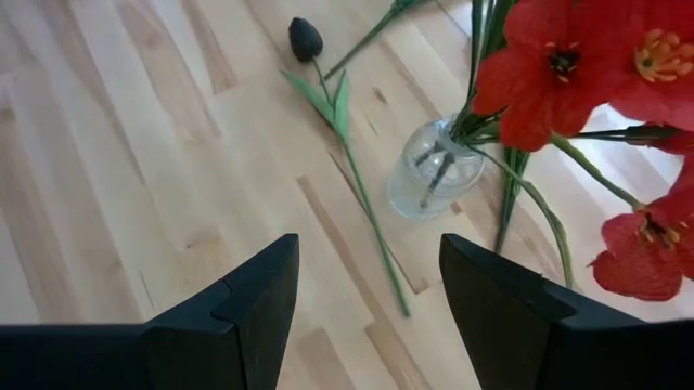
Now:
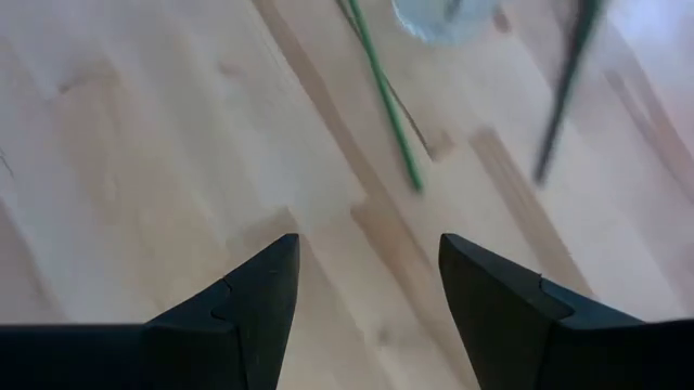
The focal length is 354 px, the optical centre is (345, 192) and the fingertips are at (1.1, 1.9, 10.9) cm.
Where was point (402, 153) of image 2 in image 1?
[397, 291]
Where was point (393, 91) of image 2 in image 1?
[390, 250]
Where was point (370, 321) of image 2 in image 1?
out of view
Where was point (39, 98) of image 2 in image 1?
[172, 252]
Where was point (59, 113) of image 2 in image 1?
[182, 262]
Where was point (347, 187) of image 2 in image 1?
[361, 314]
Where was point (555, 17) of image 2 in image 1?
[488, 204]
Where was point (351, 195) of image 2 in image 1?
[365, 319]
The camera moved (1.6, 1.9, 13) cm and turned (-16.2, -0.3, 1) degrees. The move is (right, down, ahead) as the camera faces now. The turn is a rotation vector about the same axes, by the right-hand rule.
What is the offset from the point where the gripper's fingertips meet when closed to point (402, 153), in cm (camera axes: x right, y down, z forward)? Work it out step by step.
In image 1: (397, 291)
Lens distortion: small
Corrected for the turn = (397, 291) rotated by (16.2, 0.3, -1) degrees = (398, 188)
Shift in y = 188 − 153 = 35 px
Pixels from centre = 188 − 192 = -4 px
Depth = (focal length × move down − pixels from centre × move ahead) ÷ shift = (354 × 1.9 − (-4) × 13) ÷ 35 = (672.6 − (-52)) ÷ 35 = 724.6 ÷ 35 = 20.7 cm
Right of the camera = (x − centre x) × depth ÷ focal length = (402 − 345) × 20.7 ÷ 354 = 3.3 cm
Down from the camera = (y − centre y) × depth ÷ focal length = (153 − 192) × 20.7 ÷ 354 = -2.3 cm
Offset = (right, down, depth) − fingertips = (3.3, -2.3, 20.7) − (1.1, 1.9, 10.9) = (2.2, -4.2, 9.8) cm
If I closed now, would that point be between the fingertips? no
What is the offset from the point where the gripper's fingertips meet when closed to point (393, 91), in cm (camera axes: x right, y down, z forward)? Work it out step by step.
In image 1: (390, 250)
Lens distortion: small
Corrected for the turn = (390, 250) rotated by (16.2, 0.3, -1) degrees = (392, 148)
Shift in y = 148 − 91 = 57 px
Pixels from centre = 148 − 192 = -44 px
Depth = (focal length × move down − pixels from centre × move ahead) ÷ shift = (354 × 1.9 − (-44) × 13) ÷ 57 = (672.6 − (-572)) ÷ 57 = 1244.6 ÷ 57 = 21.8 cm
Right of the camera = (x − centre x) × depth ÷ focal length = (393 − 345) × 21.8 ÷ 354 = 3.0 cm
Down from the camera = (y − centre y) × depth ÷ focal length = (91 − 192) × 21.8 ÷ 354 = -6.2 cm
Offset = (right, down, depth) − fingertips = (3.0, -6.2, 21.8) − (1.1, 1.9, 10.9) = (1.9, -8.1, 10.9) cm
If I closed now, would that point be between the fingertips? no
